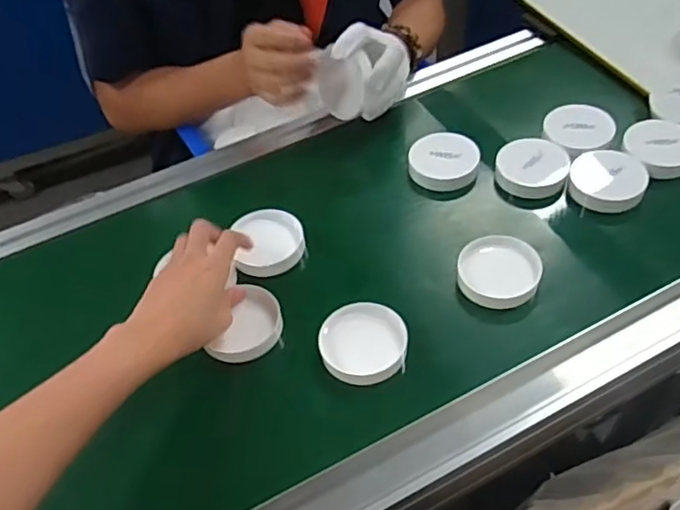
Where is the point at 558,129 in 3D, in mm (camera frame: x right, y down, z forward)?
(246, -137, 690)

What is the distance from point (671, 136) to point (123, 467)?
25.49 inches

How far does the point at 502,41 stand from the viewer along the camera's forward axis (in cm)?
86.8

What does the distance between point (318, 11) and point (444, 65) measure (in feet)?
0.690

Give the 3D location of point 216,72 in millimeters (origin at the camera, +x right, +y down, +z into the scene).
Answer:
(-153, -221, 798)

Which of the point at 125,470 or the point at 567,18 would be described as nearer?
the point at 125,470

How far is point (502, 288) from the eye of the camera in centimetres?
56.0

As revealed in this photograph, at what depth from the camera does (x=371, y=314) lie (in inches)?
21.31

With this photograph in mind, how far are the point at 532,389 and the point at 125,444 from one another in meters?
0.357

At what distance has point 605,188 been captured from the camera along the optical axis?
0.623 m

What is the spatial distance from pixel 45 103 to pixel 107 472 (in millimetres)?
1455

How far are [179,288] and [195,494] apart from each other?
174 millimetres

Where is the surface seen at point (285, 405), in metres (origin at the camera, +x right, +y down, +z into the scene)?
(-0.050, 0.139, 0.537)

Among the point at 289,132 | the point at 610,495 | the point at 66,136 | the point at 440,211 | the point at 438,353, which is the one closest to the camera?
the point at 610,495

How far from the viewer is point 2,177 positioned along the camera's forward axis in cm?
182.5

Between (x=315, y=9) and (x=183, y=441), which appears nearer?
(x=183, y=441)

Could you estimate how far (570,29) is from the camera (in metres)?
0.829

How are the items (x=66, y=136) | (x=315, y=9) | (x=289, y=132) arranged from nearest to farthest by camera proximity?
(x=289, y=132) → (x=315, y=9) → (x=66, y=136)

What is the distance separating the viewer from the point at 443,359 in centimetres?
54.5

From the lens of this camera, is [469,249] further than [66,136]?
No

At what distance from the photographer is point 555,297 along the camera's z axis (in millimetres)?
553

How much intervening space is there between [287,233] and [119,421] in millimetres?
244

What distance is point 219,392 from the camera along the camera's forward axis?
1.758 feet
